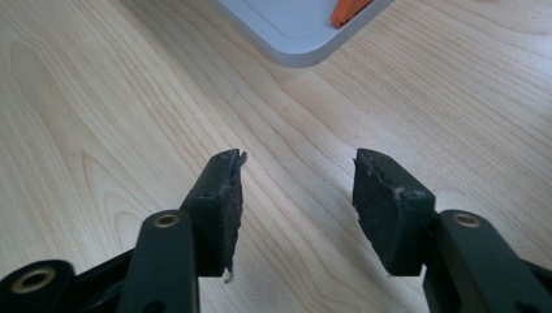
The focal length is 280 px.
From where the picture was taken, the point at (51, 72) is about 196 mm away.
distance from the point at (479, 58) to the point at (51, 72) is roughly 264 mm
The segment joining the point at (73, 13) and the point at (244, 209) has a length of 204 mm.
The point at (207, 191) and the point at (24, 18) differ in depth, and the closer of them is the point at (207, 191).
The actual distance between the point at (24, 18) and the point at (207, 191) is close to 259 mm.
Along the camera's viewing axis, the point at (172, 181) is 151 mm out.
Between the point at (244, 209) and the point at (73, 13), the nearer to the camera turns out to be the point at (244, 209).
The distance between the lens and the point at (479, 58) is 140 mm.
